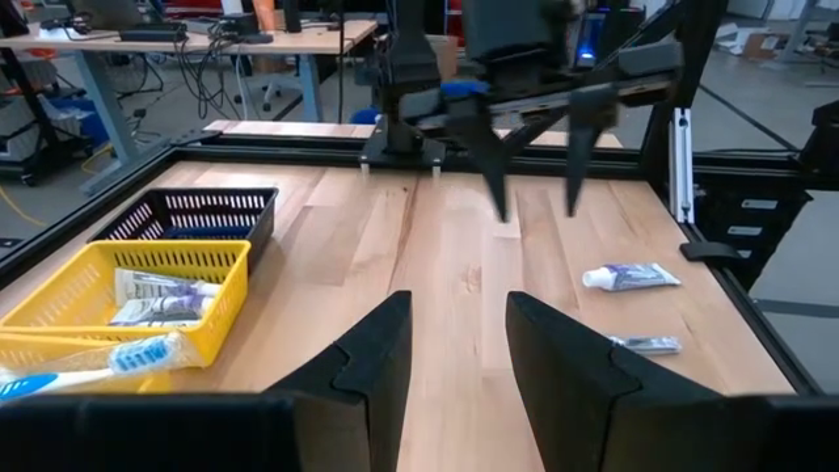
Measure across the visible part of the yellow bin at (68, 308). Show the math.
Real size ≈ 15.7 cm
Opposite edges: (53, 275), (240, 306)
Apparent size = √((240 − 53)² + (306 − 275)²) = 190 px
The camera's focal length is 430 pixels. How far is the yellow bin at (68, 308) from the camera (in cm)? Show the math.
Distance = focal length × real size ÷ apparent size = 430 × 15.7 ÷ 190 = 35.5 cm
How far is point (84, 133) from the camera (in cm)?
277.4
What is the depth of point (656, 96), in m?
0.269
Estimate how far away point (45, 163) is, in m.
2.527
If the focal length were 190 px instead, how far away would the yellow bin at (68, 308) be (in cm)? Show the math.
Distance = focal length × real size ÷ apparent size = 190 × 15.7 ÷ 190 = 15.7 cm
